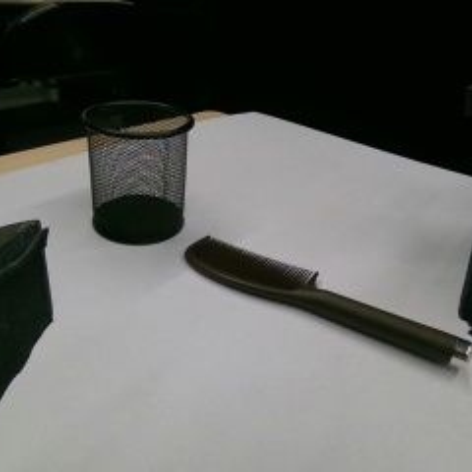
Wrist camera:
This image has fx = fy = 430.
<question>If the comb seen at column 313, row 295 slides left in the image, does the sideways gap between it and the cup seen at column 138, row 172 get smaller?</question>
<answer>Yes</answer>
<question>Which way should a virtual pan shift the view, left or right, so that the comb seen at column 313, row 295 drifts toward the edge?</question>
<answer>Left</answer>
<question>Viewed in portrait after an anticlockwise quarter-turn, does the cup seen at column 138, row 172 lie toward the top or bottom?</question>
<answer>Bottom</answer>
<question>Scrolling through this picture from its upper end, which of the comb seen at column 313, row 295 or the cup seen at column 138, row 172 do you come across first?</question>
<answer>The cup</answer>
